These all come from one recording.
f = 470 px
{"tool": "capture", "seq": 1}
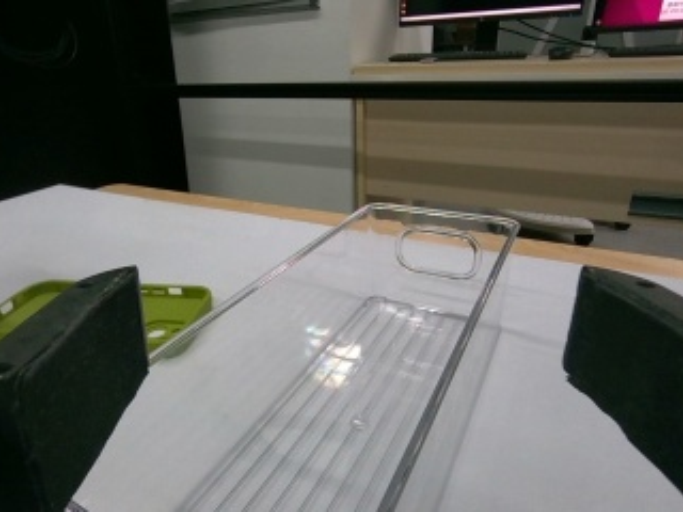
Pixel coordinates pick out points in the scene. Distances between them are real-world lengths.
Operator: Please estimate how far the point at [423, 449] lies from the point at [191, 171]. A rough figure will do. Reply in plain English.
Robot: The point at [423, 449] and the point at [191, 171] sit about 194 centimetres from each other.
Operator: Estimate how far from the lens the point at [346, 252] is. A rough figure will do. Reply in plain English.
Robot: The point at [346, 252] sits 30 centimetres from the camera.
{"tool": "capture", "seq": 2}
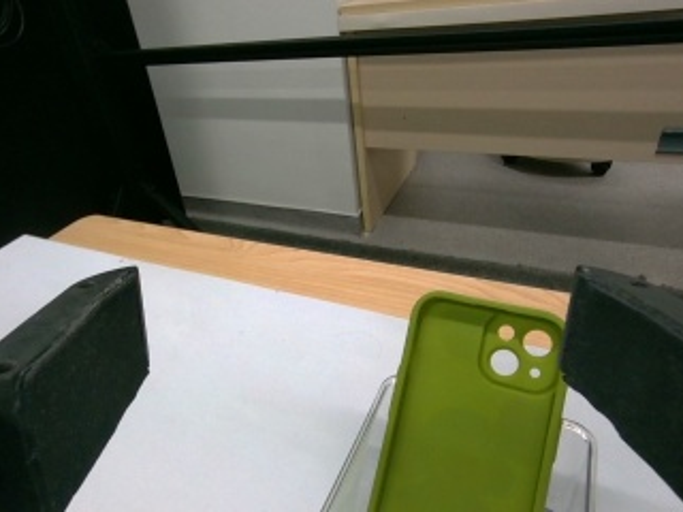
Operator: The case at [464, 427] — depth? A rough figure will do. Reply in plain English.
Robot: Relative to the camera, the case at [464, 427] sits at a depth of 23 centimetres.
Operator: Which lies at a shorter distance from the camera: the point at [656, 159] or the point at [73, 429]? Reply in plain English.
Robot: Depth-wise, of the point at [656, 159] and the point at [73, 429], the nearer is the point at [73, 429].
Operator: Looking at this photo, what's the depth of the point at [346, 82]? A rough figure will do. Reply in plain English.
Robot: The camera sees the point at [346, 82] at a depth of 138 centimetres.
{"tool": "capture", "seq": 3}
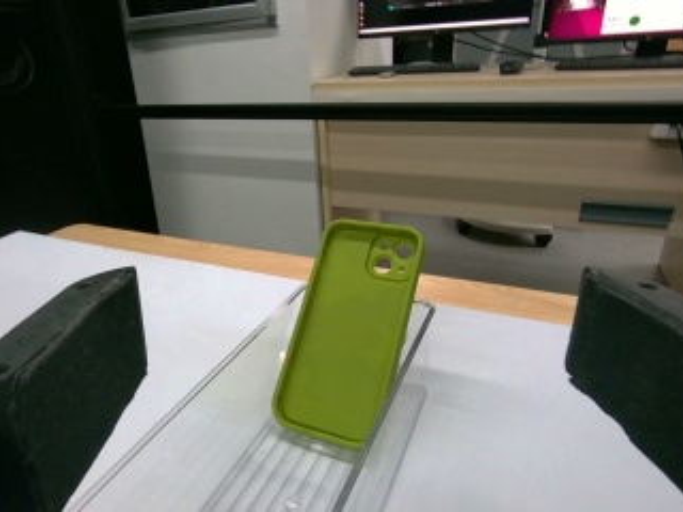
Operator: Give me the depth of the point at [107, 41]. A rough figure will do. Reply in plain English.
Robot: From the look of it, the point at [107, 41] is 140 centimetres from the camera.
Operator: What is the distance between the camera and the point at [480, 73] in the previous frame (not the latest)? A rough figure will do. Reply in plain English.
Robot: The camera sees the point at [480, 73] in the previous frame (not the latest) at a depth of 124 centimetres.
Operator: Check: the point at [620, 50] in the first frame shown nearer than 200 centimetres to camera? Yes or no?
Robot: Yes.
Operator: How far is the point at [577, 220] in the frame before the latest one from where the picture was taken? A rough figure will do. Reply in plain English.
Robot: The range from the camera to the point at [577, 220] in the frame before the latest one is 163 centimetres.
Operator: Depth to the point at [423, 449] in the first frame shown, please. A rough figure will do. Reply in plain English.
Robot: The image puts the point at [423, 449] in the first frame shown at a depth of 13 centimetres.
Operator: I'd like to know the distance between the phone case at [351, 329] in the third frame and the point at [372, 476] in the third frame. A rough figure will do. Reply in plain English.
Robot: The direct distance between the phone case at [351, 329] in the third frame and the point at [372, 476] in the third frame works out to 11 centimetres.
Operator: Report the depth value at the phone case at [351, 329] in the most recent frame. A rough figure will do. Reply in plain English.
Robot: Seen from the camera, the phone case at [351, 329] in the most recent frame lies at a depth of 32 centimetres.
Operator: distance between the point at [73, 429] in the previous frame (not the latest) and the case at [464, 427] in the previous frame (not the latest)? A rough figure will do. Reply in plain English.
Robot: The estimated distance from the case at [464, 427] in the previous frame (not the latest) to the point at [73, 429] in the previous frame (not the latest) is 20 centimetres.
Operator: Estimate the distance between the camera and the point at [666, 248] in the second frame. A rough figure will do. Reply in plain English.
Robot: The point at [666, 248] in the second frame lies at roughly 146 centimetres from the camera.
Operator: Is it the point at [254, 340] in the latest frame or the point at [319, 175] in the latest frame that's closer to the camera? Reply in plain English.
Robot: Of the two, the point at [254, 340] in the latest frame and the point at [319, 175] in the latest frame, the one nearest the camera is the point at [254, 340] in the latest frame.
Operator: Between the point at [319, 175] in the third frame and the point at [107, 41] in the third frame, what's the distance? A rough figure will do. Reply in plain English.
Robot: The straight-line distance between the point at [319, 175] in the third frame and the point at [107, 41] in the third frame is 79 centimetres.
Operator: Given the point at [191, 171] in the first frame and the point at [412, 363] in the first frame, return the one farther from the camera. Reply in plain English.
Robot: When the point at [191, 171] in the first frame and the point at [412, 363] in the first frame are compared by camera distance, the farther is the point at [191, 171] in the first frame.
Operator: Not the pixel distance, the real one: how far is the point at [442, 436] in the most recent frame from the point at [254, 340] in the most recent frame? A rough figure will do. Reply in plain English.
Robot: distance from the point at [442, 436] in the most recent frame to the point at [254, 340] in the most recent frame is roughly 14 centimetres
